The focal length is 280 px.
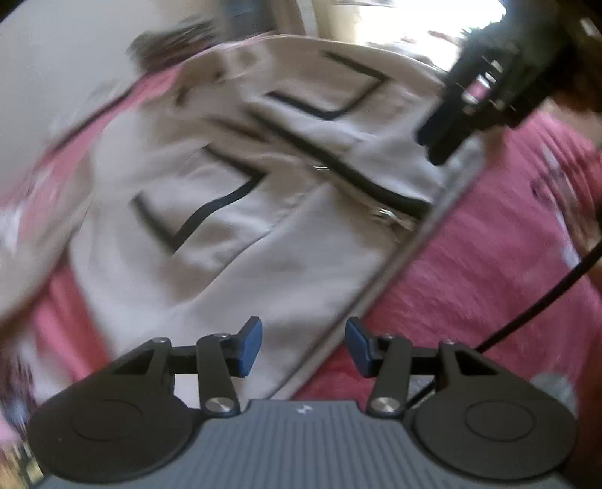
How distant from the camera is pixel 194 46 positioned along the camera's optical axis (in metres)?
0.67

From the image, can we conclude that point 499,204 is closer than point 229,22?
Yes

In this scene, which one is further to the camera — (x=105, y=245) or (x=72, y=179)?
(x=72, y=179)

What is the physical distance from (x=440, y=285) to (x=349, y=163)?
0.13 m

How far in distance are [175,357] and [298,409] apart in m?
0.05

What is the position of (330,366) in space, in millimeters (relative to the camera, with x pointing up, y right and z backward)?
(-68, 17, -165)

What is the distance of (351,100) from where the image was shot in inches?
12.09

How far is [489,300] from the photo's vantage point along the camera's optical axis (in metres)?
0.17

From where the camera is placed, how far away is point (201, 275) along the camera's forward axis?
20.8 centimetres

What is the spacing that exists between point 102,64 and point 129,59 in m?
0.16

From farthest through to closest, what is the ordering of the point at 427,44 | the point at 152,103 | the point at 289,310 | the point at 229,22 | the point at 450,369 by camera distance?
the point at 427,44 > the point at 229,22 > the point at 152,103 > the point at 289,310 > the point at 450,369

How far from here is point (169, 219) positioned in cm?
25.0

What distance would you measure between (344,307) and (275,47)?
1.517 feet

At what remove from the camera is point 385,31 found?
5.426 feet

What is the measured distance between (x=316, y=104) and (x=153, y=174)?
223mm

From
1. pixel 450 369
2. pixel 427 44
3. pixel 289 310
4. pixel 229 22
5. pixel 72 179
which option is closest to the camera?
pixel 450 369

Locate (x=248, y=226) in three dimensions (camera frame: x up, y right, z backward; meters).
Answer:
(0.024, -0.044, -0.225)

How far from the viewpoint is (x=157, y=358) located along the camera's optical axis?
0.08 m

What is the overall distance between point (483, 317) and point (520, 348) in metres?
0.04

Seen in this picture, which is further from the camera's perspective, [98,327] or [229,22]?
[229,22]

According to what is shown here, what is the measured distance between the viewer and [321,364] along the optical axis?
16.7 centimetres

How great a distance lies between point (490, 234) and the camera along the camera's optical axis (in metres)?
0.20

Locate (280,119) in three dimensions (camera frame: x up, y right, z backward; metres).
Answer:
(0.167, -0.027, -0.313)
